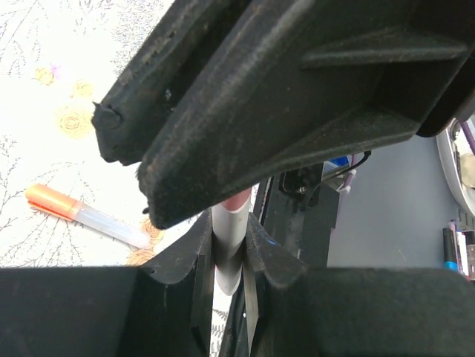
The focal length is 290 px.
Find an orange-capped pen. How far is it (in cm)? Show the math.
Position in the image: (41, 197)
Opposite edges: (26, 190), (148, 244)
Span in pixels = sqrt((148 - 26)^2 + (244 - 190)^2) = 133 px
Physical span: about 11.8 cm
Depth = focal length * physical span / span in pixels = 290 * 11.8 / 133 = 25.7 cm
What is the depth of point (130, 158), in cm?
5.5
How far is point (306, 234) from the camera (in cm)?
41.7
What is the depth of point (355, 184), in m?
0.51
